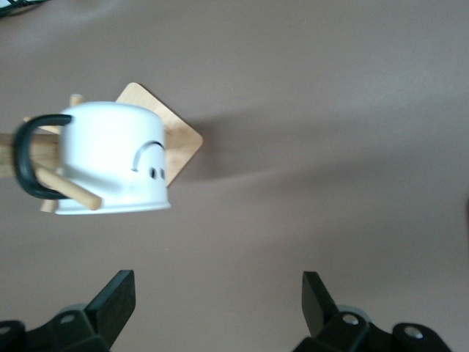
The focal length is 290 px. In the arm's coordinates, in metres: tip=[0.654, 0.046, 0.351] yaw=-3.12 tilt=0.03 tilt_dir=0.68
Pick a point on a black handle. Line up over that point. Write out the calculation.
Black handle: pixel (25, 174)
Where the gripper would land: (236, 192)
Offset right in the picture: about -0.138 m
Offset up in the picture: about 0.065 m
Picture right, in the arm's axes = (cos(yaw), sin(yaw)) = (cos(-3.12), sin(-3.12)) = (-1.000, -0.022)
Picture up, in the arm's axes = (-sin(yaw), cos(yaw)) = (0.022, -1.000)
Move = offset right * picture right + offset up * picture up = -0.138 * (-1.000, -0.022) + 0.065 * (0.022, -1.000) = (0.139, -0.062) m
Goal = tip + move = (0.654, 0.046) + (0.139, -0.062) = (0.793, -0.016) m
Distance to move = sqrt(0.139^2 + (-0.062)^2) = 0.152 m
Lined up before the move (within 0.02 m)? 0.152 >= 0.02, so no
